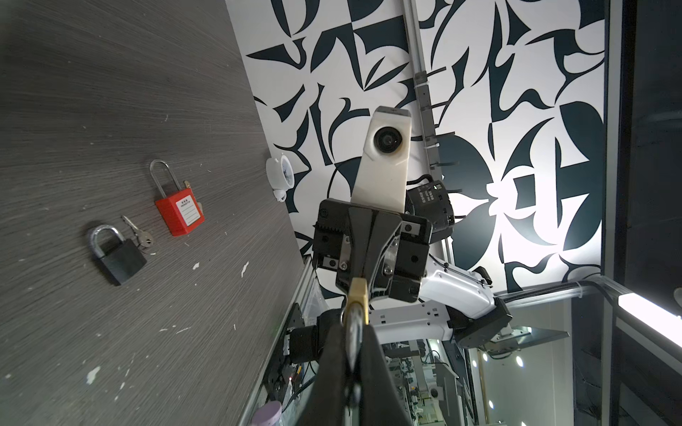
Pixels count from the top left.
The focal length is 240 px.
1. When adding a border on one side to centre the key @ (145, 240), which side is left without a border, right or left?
right
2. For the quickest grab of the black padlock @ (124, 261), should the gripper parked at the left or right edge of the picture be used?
left
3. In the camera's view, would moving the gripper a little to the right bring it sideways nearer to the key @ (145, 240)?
no
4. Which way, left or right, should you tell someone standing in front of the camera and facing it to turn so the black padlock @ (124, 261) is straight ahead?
right
